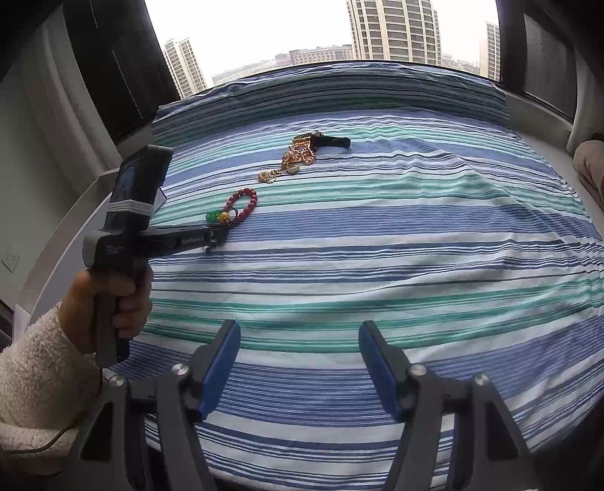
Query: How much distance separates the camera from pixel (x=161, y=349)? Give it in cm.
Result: 21.9
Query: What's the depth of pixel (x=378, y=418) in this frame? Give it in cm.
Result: 14.7
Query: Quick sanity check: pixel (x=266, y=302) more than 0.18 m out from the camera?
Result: Yes.
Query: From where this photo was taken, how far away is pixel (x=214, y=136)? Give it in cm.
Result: 59.6
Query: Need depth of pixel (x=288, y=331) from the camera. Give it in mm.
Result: 211
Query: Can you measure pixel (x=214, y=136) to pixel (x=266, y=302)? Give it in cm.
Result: 59.5
